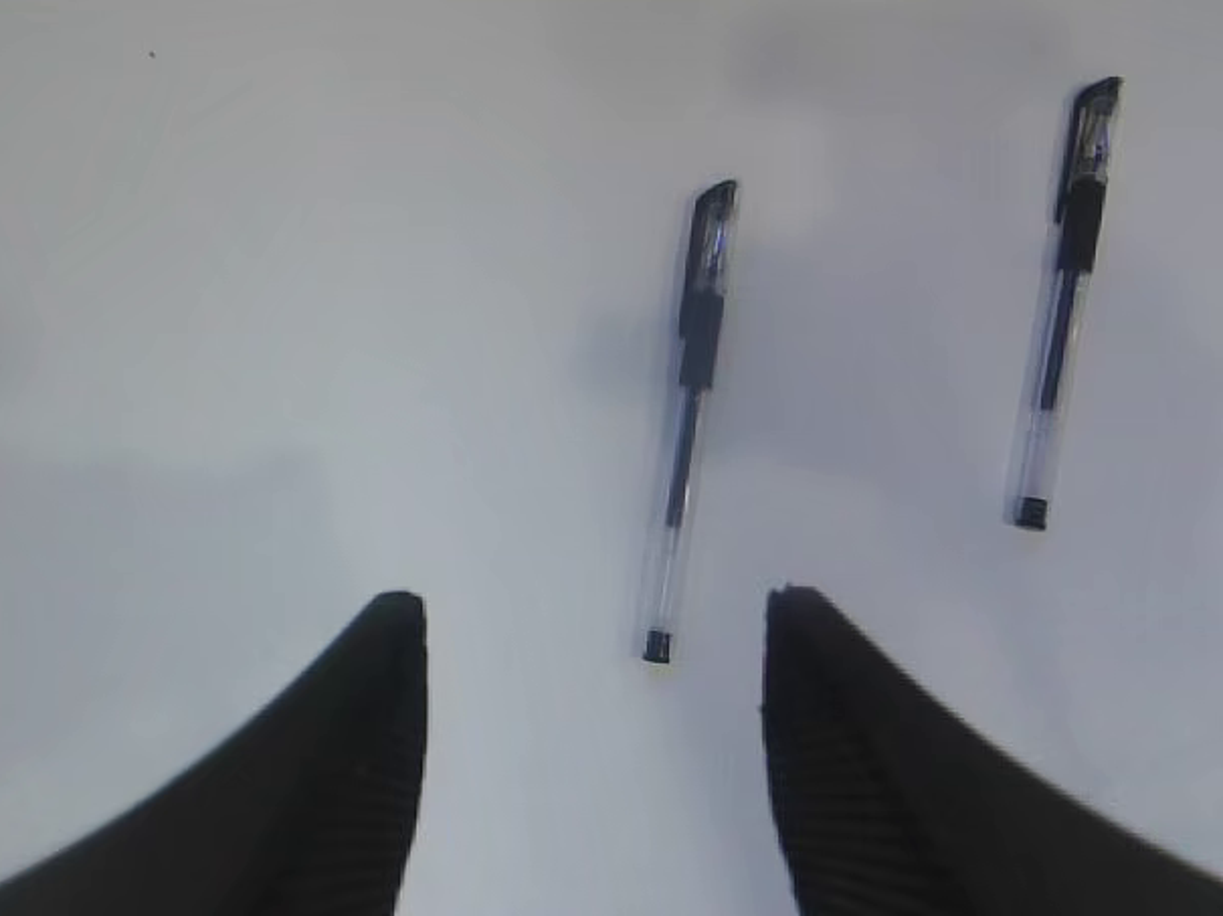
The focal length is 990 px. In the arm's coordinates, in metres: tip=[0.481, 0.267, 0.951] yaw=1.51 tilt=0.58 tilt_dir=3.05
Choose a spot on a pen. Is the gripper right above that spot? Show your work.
Pen: at (1086, 168)
Going straight down, the gripper lands at: (575, 629)
Error right in the image ≈ 0.161 m
Error up in the image ≈ 0.146 m
Image right, in the arm's axes = (cos(yaw), sin(yaw)) = (cos(1.51), sin(1.51)) = (0.061, 0.998)
Image up, in the arm's axes = (-sin(yaw), cos(yaw)) = (-0.998, 0.061)
Move = error right × image right + error up × image up = 0.161 × (0.061, 0.998) + 0.146 × (-0.998, 0.061) = (-0.136, 0.170) m
Target = tip + move = (0.481, 0.267) + (-0.136, 0.170) = (0.345, 0.437) m
Distance to move = √((-0.136)² + 0.170²) = 0.218 m
Lined up (within 0.02 m)? 0.218 ≥ 0.02, so no
